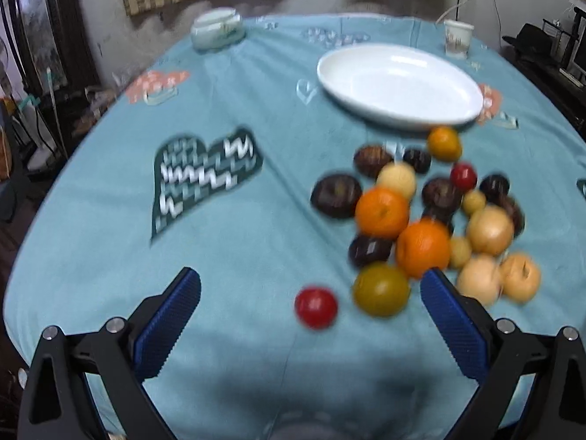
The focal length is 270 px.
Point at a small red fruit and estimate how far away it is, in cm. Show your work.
Position in the image: (316, 306)
Opposite edges: (294, 307), (338, 307)
Size in pixels = 338 - 294 = 44 px
True size ≈ 2.9 cm
Depth = focal length * true size / size in pixels = 270 * 2.9 / 44 = 17.8 cm
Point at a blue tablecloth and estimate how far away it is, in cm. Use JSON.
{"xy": [243, 220], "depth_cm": 23.8}
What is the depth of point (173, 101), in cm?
38.8
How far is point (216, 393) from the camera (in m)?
0.137
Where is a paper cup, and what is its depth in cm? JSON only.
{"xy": [458, 38], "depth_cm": 45.0}
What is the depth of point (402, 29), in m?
0.602
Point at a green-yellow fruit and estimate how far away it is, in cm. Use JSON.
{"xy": [381, 289], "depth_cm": 16.1}
